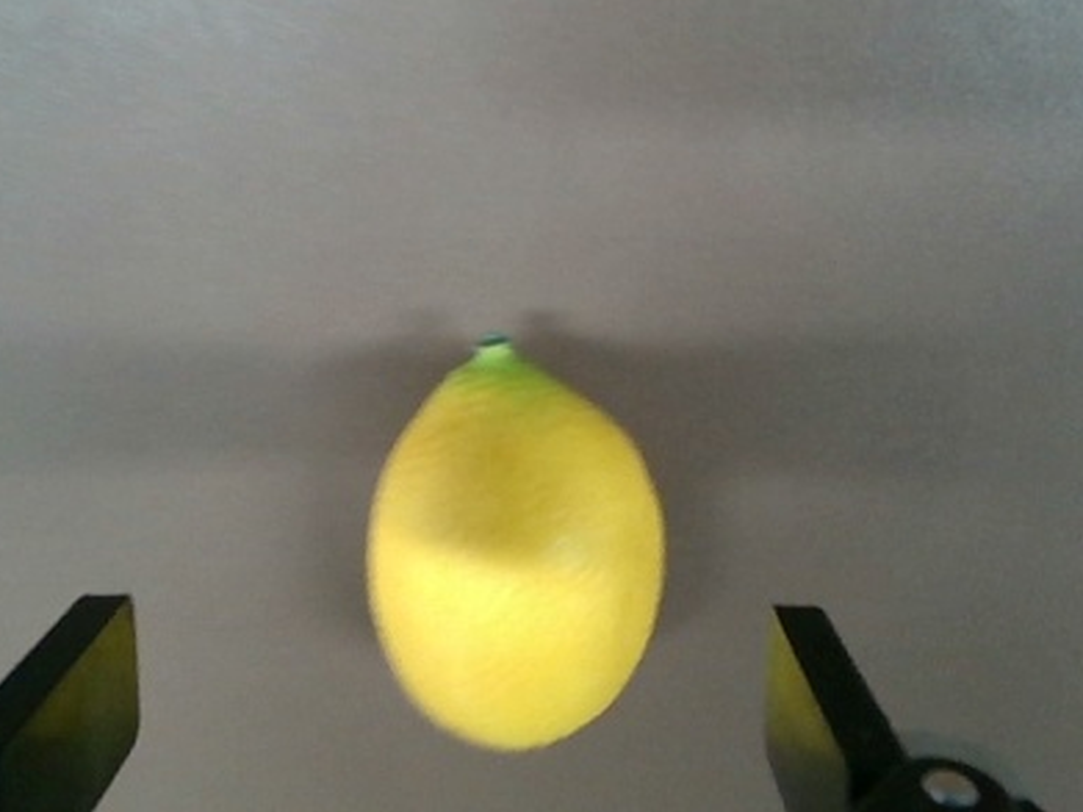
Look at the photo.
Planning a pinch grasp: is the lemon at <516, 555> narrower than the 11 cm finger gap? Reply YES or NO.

YES

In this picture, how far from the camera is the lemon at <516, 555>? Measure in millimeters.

216

